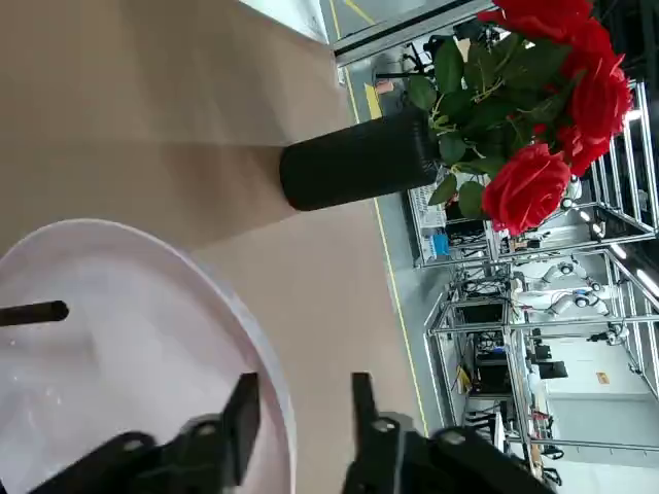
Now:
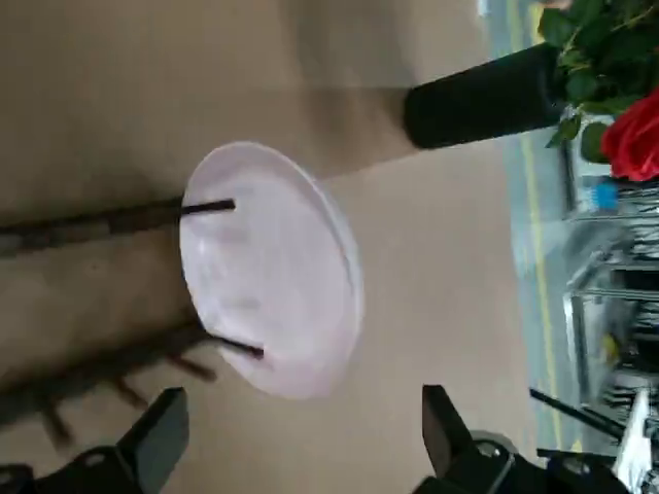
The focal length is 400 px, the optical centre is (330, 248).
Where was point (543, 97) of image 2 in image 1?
[420, 157]
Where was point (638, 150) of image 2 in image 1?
[514, 207]
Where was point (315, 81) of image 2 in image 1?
[180, 134]
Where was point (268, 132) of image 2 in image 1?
[121, 193]
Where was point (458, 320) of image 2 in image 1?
hidden
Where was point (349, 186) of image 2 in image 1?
[228, 255]
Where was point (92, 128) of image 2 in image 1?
out of view
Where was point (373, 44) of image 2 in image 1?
[243, 99]
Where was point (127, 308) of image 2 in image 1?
out of view
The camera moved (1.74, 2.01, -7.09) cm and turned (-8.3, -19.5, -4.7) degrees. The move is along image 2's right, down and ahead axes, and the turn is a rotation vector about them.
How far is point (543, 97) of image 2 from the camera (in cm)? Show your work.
Same point in image 1: (420, 157)
Lens distortion: small
With the camera's turn undone = (420, 157) rotated by (8.3, 19.5, 4.7) degrees = (603, 88)
Disparity in x = 603 − 543 = 60 px
Pixels from centre = 603 − 330 = 273 px
Depth = (focal length × move right − pixels from centre × move ahead) / disparity = (400 × 1.74 − 273 × (-7.09)) / 60 = (696 − (-1935.57)) / 60 = 2631.57 / 60 = 43.9 cm
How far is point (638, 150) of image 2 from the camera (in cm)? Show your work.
Same point in image 1: (514, 207)
Lens distortion: small
With the camera's turn undone = (514, 207) rotated by (8.3, 19.5, 4.7) degrees = (735, 154)
Disparity in x = 735 − 638 = 97 px
Pixels from centre = 735 − 330 = 405 px
Depth = (focal length × move right − pixels from centre × move ahead) / disparity = (400 × 1.74 − 405 × (-7.09)) / 97 = (696 − (-2871.45)) / 97 = 3567.45 / 97 = 36.8 cm
